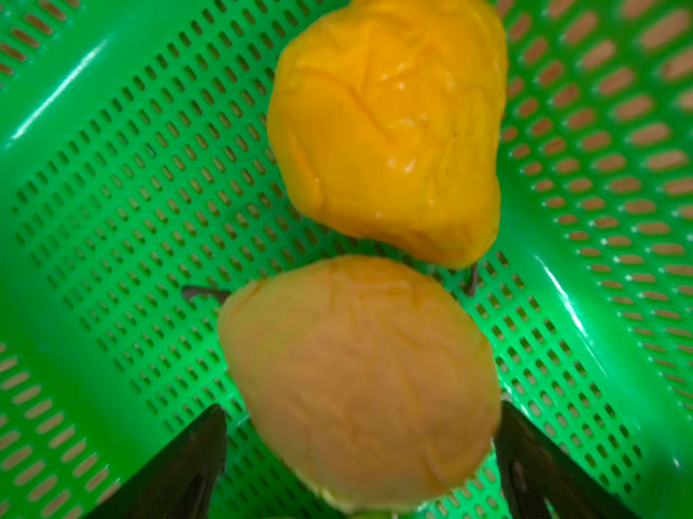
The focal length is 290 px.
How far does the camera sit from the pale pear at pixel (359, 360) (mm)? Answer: 75
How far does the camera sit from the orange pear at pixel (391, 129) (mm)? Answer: 73
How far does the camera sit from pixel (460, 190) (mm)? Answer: 81
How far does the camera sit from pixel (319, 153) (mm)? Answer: 81
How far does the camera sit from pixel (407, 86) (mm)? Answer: 71
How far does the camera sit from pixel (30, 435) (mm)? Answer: 126
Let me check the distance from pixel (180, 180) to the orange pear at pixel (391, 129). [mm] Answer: 109
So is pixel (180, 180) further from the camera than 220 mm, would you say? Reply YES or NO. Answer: NO.
